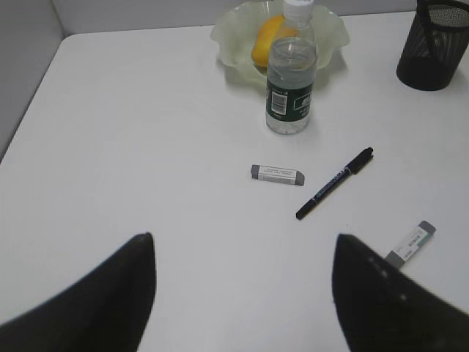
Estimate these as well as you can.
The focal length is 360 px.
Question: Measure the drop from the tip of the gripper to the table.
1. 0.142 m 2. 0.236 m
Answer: 2.

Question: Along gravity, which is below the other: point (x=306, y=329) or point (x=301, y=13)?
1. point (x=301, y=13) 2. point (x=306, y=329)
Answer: 2.

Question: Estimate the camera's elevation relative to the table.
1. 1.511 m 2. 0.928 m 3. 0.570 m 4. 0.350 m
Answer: 4.

